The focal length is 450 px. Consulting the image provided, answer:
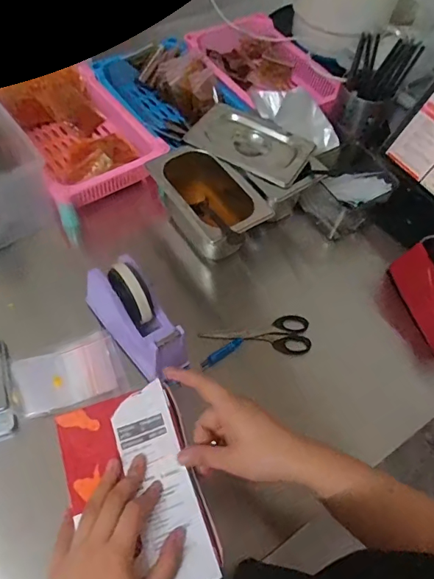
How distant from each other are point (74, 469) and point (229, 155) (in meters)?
0.464

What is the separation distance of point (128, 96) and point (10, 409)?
0.603 m

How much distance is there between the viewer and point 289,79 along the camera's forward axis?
906mm

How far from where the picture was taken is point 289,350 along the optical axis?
2.049 ft

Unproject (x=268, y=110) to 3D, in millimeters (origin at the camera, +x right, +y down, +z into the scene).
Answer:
(82, -282, 711)

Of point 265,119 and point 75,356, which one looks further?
point 265,119

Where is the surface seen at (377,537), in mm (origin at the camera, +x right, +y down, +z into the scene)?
(128, 197, 359)

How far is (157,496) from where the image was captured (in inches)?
15.96

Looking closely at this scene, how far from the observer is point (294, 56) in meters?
0.895

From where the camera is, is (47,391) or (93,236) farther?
(93,236)

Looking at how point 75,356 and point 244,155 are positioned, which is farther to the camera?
point 244,155

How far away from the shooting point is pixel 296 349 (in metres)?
0.624

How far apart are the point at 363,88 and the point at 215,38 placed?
0.359m

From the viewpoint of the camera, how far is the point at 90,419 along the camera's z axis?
0.435m

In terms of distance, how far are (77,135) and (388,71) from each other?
0.528 meters

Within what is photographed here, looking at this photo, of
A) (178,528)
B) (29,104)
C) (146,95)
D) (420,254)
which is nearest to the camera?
(178,528)

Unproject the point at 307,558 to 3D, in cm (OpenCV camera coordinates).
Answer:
(10.3, 30.5, 51.1)

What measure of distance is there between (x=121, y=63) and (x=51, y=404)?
646mm

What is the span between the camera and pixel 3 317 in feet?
2.029

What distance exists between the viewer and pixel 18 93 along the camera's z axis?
77.1cm

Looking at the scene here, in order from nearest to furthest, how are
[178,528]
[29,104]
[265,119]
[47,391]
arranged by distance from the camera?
[178,528]
[47,391]
[265,119]
[29,104]

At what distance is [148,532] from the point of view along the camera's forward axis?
1.284ft

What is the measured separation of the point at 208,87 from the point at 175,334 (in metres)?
0.522
